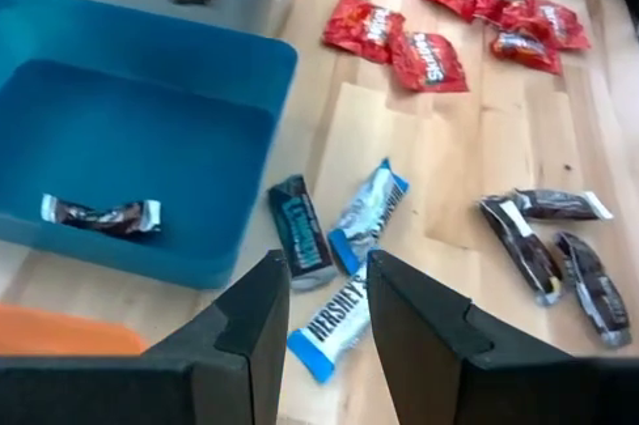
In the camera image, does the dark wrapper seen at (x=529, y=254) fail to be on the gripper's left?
yes
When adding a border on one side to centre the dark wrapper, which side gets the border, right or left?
right
